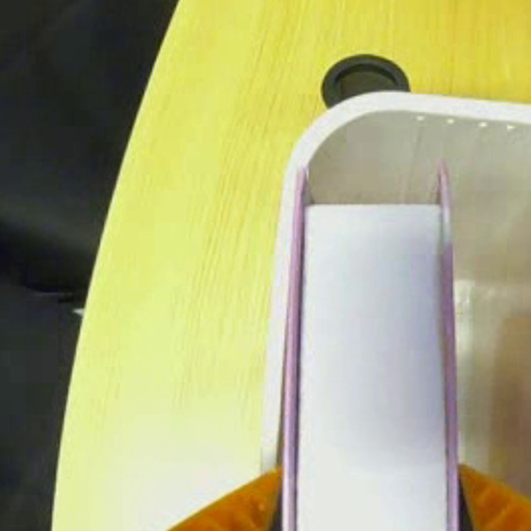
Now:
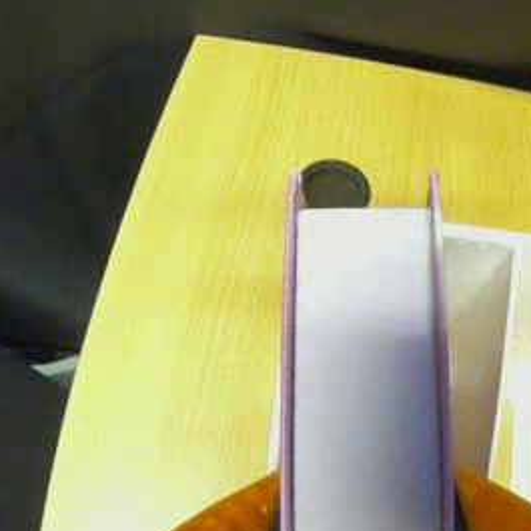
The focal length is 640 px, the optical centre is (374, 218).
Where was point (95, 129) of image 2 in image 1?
[103, 51]
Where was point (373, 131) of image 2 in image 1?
[408, 23]
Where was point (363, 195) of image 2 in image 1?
[401, 90]
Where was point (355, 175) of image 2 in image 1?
[391, 69]
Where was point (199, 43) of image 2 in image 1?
out of view
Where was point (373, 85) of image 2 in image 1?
out of view
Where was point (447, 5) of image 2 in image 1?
out of view
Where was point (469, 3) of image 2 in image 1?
out of view
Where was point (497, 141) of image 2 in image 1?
out of view
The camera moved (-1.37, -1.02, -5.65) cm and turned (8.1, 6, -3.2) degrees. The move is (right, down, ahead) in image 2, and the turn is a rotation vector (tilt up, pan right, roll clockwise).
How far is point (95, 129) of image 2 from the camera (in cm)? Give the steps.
In image 1: (103, 51)
Lens distortion: too large to triangulate
Estimated depth ~ 49.0 cm
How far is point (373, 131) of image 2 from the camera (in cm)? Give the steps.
In image 1: (408, 23)
Lens distortion: too large to triangulate
Estimated depth ~ 48.4 cm
